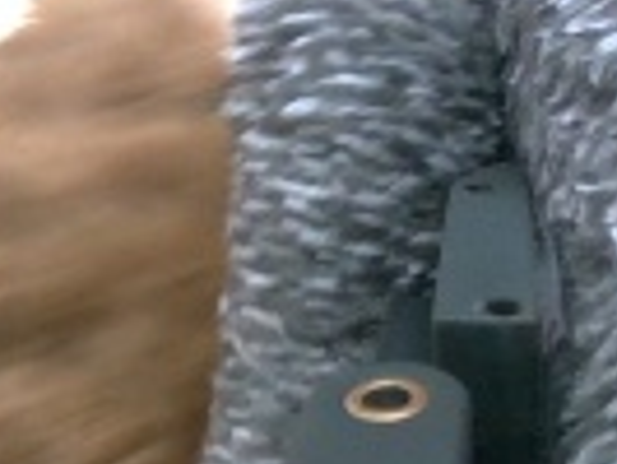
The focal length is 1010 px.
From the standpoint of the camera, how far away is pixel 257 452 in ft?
0.359

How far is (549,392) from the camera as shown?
86mm

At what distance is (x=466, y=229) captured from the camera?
9.4 centimetres

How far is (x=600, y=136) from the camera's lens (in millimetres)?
91

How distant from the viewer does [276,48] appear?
109 millimetres

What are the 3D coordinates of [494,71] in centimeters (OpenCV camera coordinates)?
(2.0, -1.7, 10.8)

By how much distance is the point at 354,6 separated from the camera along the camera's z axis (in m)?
0.109

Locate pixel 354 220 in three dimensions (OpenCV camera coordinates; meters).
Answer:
(0.005, -0.001, 0.108)

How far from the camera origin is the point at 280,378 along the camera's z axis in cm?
11.0

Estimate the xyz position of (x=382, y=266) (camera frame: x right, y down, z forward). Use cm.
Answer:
(0.8, 0.4, 10.9)

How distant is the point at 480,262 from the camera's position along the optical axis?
0.087 metres

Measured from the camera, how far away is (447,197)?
10.9cm
